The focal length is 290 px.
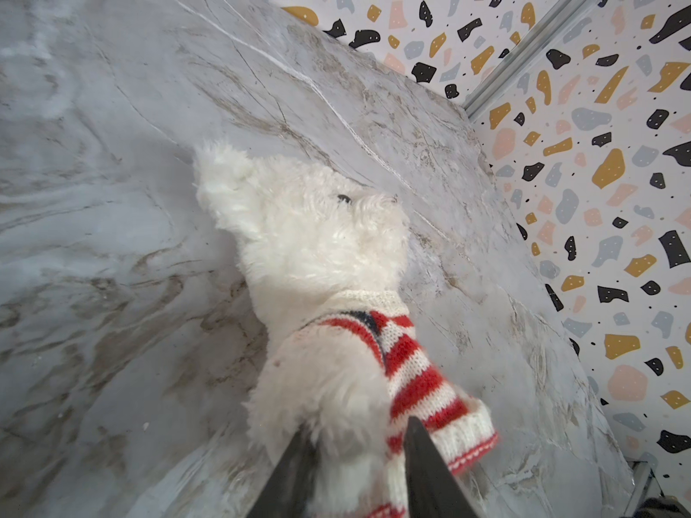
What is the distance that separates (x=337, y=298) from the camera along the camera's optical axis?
14.6 centimetres

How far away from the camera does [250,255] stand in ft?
0.51

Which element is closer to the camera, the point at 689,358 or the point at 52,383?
the point at 52,383

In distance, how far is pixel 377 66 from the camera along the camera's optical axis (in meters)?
0.50

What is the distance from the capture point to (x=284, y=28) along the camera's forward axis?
39.4 centimetres

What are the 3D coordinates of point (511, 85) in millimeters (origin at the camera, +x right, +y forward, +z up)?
(362, 633, 352)

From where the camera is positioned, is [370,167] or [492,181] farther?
[492,181]

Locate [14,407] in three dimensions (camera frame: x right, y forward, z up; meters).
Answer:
(-0.154, 0.142, -0.065)

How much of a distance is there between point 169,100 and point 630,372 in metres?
0.75

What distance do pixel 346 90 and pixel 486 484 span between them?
1.518 feet

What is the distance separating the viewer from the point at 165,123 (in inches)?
9.68

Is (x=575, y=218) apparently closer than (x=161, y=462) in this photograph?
No

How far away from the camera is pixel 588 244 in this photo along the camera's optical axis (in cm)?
52.5

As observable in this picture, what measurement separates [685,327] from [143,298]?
0.71 meters

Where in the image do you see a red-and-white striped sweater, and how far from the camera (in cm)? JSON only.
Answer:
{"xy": [418, 380], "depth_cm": 12.5}

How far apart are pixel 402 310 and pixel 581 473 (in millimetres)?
404

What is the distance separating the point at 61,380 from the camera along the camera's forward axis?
6.02 inches

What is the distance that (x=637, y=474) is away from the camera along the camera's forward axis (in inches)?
16.81
